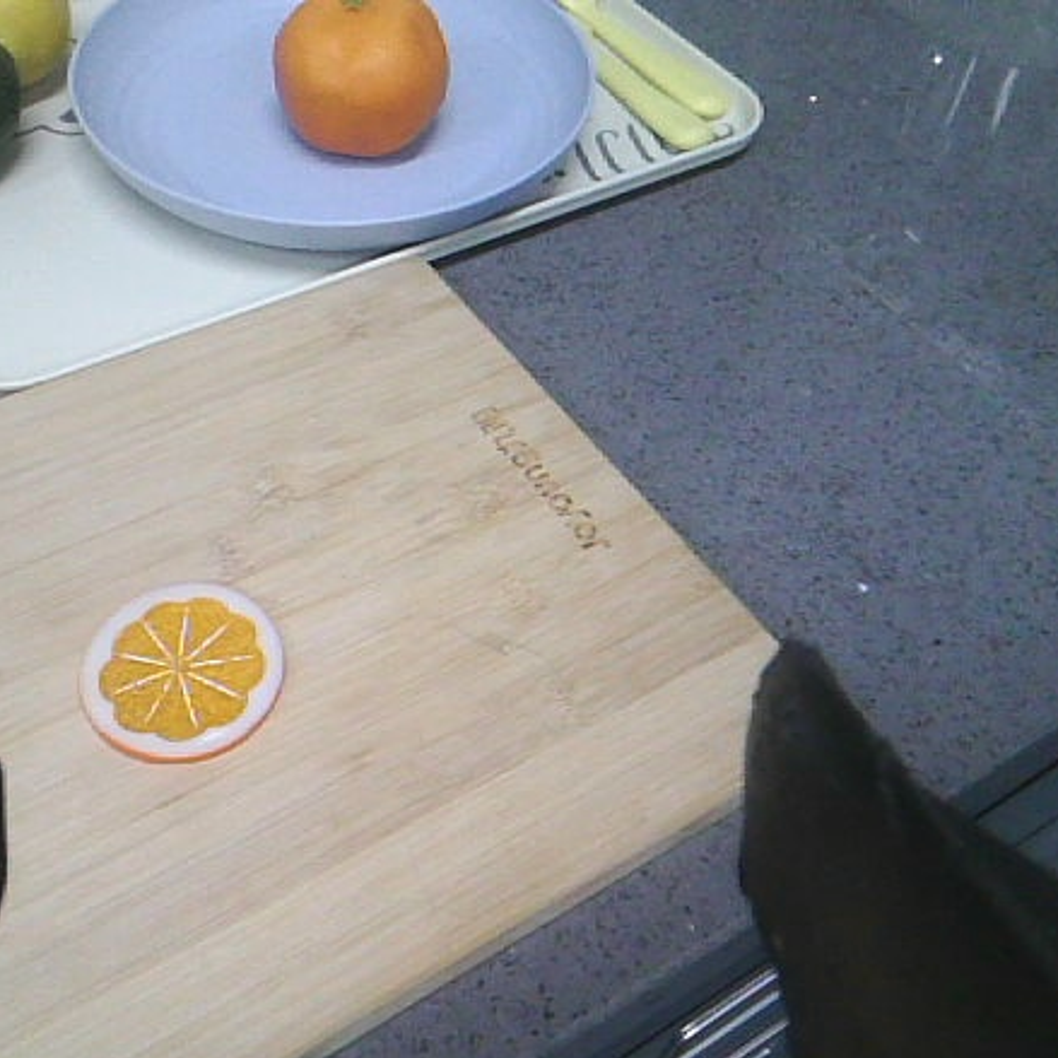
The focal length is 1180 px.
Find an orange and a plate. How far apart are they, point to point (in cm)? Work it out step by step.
Orange: pixel (360, 61), depth ≈ 47.3 cm
Plate: pixel (172, 90), depth ≈ 55.4 cm
Offset in the image plane ≈ 9.2 cm
Depth offset = 55.4 - 47.3 = 8.1 cm
Total distance = sqrt(offset in the image plane^2 + depth offset^2) = sqrt(9.2^2 + 8.1^2) = 12.3 cm
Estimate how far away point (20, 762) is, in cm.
32.1
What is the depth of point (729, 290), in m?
0.467
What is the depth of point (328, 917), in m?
0.298
